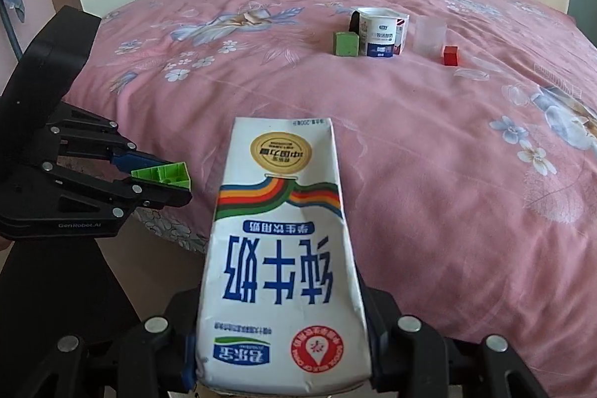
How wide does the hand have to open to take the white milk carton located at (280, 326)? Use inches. 1.8 inches
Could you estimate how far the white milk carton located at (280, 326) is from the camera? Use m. 0.079 meters
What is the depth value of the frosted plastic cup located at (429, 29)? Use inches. 14.0 inches
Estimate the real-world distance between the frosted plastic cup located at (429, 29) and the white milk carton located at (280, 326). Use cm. 44.4 centimeters
